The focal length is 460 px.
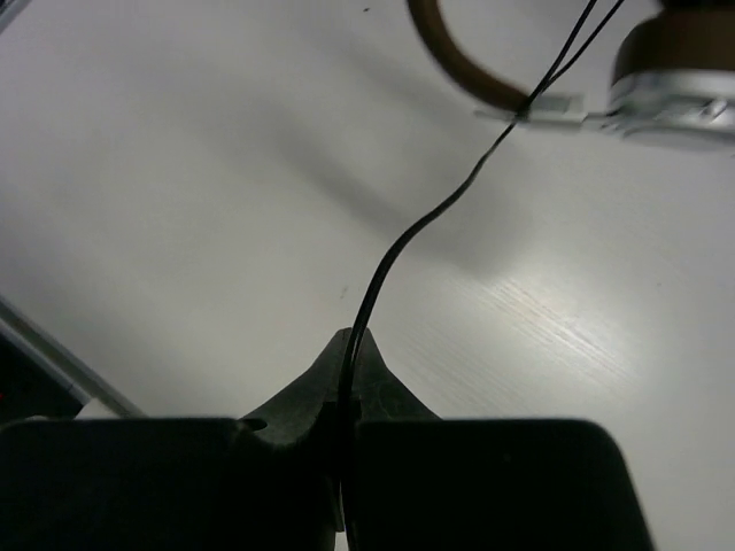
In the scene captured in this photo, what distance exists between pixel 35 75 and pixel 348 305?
383mm

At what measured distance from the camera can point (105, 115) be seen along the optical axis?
0.43m

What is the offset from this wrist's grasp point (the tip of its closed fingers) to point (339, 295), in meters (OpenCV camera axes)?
(-0.021, -0.005, 0.248)

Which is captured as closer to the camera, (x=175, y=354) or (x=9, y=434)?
(x=9, y=434)

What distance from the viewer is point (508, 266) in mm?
396

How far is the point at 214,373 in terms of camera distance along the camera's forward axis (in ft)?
1.28

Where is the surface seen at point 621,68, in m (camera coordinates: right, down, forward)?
(0.114, -0.095, 0.203)

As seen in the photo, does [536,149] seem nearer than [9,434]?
No

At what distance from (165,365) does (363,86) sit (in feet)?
1.02

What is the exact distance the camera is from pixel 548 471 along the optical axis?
31 mm

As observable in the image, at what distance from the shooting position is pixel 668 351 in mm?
381

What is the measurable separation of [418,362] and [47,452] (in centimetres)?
36.5

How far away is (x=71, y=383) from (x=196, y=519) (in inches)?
17.46

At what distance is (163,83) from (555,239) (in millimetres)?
395

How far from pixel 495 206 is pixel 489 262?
5.2 centimetres

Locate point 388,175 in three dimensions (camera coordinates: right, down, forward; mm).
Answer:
(17, -94, 412)

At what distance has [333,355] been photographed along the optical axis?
115mm

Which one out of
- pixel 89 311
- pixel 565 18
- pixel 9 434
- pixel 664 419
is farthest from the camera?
pixel 565 18

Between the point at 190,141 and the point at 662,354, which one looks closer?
the point at 662,354

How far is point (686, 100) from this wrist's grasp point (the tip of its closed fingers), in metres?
0.17

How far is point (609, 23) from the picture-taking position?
429 millimetres

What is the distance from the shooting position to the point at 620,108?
206 mm

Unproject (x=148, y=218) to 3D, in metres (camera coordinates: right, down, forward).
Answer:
(-0.202, -0.055, 0.413)

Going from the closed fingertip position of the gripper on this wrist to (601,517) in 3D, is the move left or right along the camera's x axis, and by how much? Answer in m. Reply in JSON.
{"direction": "right", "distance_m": 0.020}

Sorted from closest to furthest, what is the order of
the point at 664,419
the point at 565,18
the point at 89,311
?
the point at 664,419 < the point at 89,311 < the point at 565,18

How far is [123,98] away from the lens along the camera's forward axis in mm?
432

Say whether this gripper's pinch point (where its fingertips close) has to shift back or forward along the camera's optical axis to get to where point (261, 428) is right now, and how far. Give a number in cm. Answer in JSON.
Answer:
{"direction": "back", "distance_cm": 7.9}
